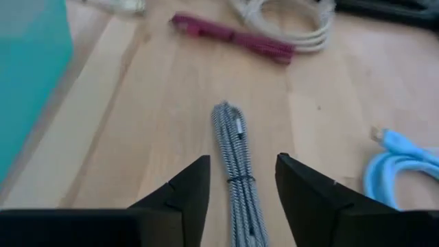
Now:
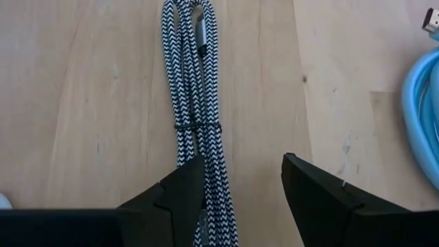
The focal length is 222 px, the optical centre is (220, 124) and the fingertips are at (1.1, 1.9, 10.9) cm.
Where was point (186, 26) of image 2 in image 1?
[229, 119]
